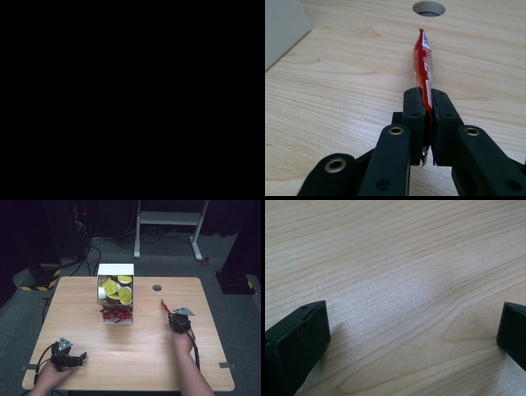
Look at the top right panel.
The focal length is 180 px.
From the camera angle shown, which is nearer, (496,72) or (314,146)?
(314,146)

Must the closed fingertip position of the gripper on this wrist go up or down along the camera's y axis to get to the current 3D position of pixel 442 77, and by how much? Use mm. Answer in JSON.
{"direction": "up", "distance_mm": 28}

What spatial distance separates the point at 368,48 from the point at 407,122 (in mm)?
152

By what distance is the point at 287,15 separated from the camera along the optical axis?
0.197 meters

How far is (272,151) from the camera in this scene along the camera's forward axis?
139mm

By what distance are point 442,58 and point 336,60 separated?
0.117m

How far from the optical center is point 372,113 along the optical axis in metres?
0.156

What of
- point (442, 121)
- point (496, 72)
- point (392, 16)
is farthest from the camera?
point (392, 16)

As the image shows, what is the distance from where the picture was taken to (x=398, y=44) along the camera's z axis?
0.698 feet

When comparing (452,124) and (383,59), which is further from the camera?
(383,59)

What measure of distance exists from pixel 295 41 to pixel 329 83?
82mm

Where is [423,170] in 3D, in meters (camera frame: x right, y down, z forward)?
(0.020, 0.052, 0.125)

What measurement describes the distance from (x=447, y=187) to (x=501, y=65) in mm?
144

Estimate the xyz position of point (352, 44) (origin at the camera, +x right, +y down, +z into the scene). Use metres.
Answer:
(-0.050, -0.064, 0.215)

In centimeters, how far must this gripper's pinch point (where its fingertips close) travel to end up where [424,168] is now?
4.6

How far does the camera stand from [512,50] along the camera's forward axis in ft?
0.664

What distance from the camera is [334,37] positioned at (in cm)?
22.3

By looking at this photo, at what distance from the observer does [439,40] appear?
216 millimetres

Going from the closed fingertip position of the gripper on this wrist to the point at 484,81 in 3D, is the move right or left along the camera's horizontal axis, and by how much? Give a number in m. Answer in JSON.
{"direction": "right", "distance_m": 0.074}

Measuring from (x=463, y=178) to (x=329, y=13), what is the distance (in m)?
0.273

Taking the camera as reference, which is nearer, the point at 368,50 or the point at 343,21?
the point at 368,50

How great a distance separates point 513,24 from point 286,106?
11.58 inches

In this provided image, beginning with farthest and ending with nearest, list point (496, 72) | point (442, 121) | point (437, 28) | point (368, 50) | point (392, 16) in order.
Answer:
1. point (392, 16)
2. point (437, 28)
3. point (368, 50)
4. point (496, 72)
5. point (442, 121)

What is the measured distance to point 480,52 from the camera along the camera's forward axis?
7.89 inches

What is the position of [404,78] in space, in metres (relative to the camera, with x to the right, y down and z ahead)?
(0.009, -0.020, 0.180)

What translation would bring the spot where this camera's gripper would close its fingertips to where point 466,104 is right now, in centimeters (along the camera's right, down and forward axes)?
(4.7, 0.0, 4.6)

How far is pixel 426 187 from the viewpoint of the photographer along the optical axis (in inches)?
4.66
